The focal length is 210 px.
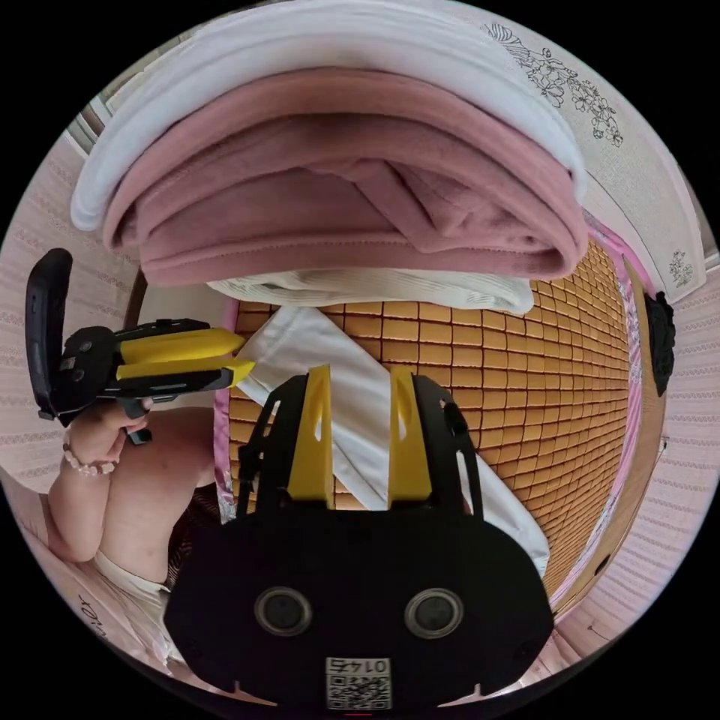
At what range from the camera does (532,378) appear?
0.841 feet

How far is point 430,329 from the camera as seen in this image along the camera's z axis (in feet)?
0.797

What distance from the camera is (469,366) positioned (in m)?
0.247

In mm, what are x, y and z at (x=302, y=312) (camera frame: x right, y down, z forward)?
(-68, -64, 232)

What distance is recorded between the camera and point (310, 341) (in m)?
0.222

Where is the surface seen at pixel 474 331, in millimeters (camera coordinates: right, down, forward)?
(146, -48, 249)

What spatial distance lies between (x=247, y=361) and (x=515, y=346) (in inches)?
13.99

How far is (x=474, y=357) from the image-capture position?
24.8cm

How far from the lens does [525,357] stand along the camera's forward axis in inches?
10.08

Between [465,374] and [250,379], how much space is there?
0.264 metres

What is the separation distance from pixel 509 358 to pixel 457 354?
0.090m

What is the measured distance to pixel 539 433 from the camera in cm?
25.4

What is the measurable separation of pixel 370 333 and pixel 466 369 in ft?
0.424

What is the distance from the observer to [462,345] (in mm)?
247

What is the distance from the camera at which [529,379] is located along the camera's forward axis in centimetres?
25.6

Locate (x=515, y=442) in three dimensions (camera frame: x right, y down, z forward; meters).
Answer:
(0.226, 0.109, 0.250)
